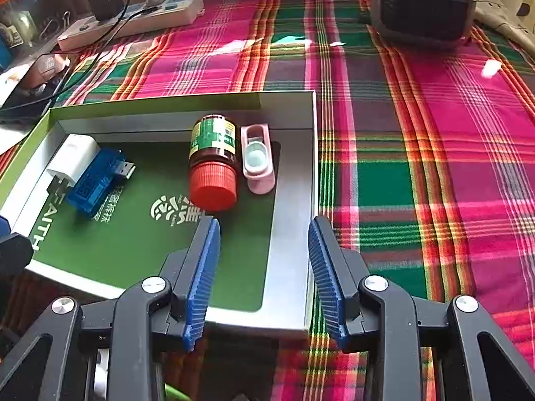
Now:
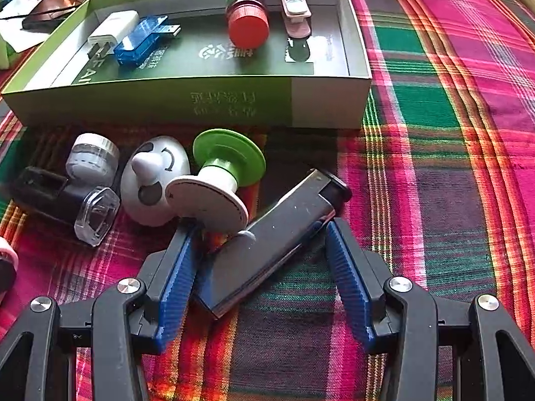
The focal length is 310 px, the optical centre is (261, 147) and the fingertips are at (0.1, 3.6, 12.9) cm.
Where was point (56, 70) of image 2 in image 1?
[22, 199]
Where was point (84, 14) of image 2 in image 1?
[46, 129]
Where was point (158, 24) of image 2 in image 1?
[113, 160]
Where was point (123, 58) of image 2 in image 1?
[77, 207]
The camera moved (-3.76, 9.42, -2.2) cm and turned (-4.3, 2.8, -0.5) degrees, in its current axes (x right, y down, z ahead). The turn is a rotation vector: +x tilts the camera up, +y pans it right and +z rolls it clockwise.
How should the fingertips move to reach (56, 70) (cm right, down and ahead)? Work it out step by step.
Same point in image 1: (22, 199)
Lens distortion: too large to triangulate
Depth ≈ 21.9 cm
Right of the camera ≈ -17.7 cm
Down from the camera ≈ -6.7 cm
From the fingertips = (right, down, depth) − fingertips = (-17.7, -6.7, 21.9) − (0.1, 3.6, 12.9) = (-17.8, -10.3, 9.0) cm
Between the fingers? no
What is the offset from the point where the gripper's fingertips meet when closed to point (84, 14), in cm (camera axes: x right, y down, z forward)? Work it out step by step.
Same point in image 1: (46, 129)
Lens distortion: too large to triangulate
Depth ≈ 24.7 cm
Right of the camera ≈ -17.3 cm
Down from the camera ≈ -13.0 cm
From the fingertips = (right, down, depth) − fingertips = (-17.3, -13.0, 24.7) − (0.1, 3.6, 12.9) = (-17.4, -16.6, 11.8) cm
Between the fingers? no
